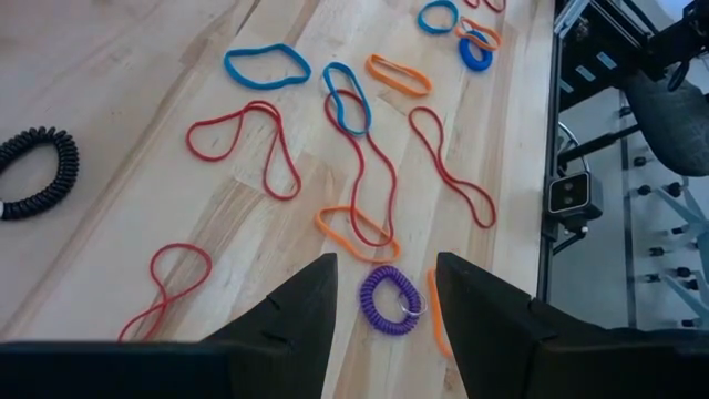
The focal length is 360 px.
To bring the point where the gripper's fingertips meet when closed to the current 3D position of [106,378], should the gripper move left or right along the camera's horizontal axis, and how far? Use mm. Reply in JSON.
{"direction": "left", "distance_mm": 35}

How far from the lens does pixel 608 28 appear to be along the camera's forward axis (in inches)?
24.68

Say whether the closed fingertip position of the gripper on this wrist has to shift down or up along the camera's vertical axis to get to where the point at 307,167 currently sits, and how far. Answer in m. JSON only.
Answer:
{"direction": "up", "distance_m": 0.047}

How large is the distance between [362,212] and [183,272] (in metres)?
0.14

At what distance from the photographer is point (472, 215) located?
0.35 metres

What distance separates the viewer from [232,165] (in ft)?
0.85

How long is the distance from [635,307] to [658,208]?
2.682 ft

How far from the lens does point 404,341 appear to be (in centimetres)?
28.1

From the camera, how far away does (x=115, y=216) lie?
21.7 cm

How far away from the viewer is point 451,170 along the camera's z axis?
1.179ft

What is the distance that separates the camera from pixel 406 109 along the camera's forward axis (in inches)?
13.99

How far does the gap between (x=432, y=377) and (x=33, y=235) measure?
11.04 inches

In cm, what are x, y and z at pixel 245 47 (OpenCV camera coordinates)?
(-9.2, -12.8, 29.3)

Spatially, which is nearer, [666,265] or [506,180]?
[506,180]

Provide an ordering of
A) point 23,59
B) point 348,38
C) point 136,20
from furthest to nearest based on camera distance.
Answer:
point 348,38 > point 136,20 > point 23,59

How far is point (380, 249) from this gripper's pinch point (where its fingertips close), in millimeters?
186

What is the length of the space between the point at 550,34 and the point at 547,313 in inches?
24.00

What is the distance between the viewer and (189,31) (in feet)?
0.90

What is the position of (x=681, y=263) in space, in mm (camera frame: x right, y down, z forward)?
(2030, 376, 2223)

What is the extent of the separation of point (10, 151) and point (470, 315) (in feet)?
0.84

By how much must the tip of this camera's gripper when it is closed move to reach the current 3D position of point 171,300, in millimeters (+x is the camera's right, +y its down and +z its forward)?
(-124, 41, 108)

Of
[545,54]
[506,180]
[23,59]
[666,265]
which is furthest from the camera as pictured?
[666,265]

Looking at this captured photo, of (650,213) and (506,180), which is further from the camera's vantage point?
(650,213)

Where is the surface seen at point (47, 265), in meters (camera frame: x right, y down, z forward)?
(-0.171, 0.034, 0.196)

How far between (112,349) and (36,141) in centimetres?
24.3

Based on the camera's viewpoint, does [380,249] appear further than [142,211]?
Yes

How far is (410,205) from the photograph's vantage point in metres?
0.32
